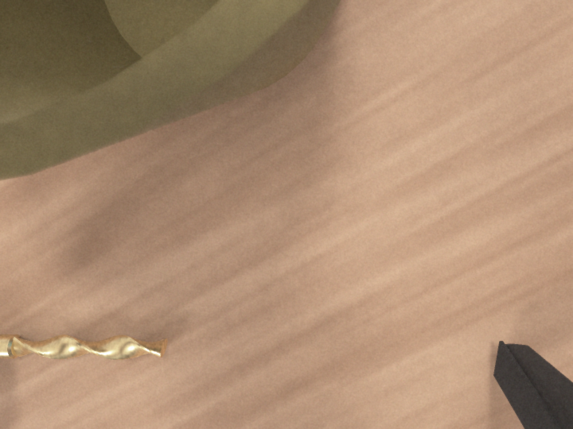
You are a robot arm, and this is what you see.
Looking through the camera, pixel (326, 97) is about 0.10 m away.
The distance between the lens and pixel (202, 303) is 0.11 m.
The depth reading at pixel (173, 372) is 0.12 m.
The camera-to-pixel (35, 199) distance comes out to 0.11 m.
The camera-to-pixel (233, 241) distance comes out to 0.11 m.
